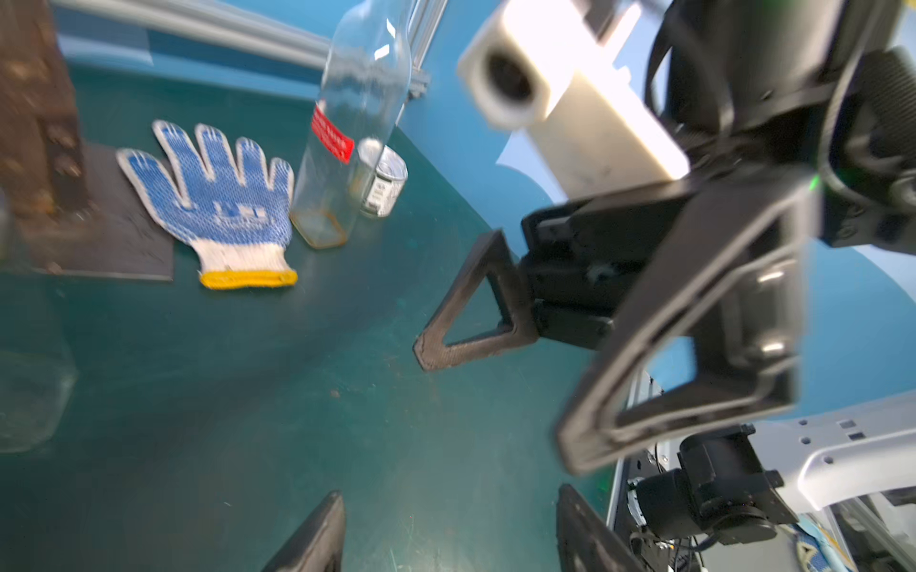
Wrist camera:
How far must the end effector move forward until its tips are level with the red label near column 332, row 137?
a) 12 centimeters
b) 5 centimeters
c) 3 centimeters
d) 25 centimeters
d
My fingers vs the red label near column 332, row 137: how far apart, left to right?
a) left 10 centimeters
b) right 10 centimeters
a
Find how much the red label near column 332, row 137 is above or below the end effector axis, per the wrist camera.
a) down 9 centimeters
b) up 9 centimeters
b
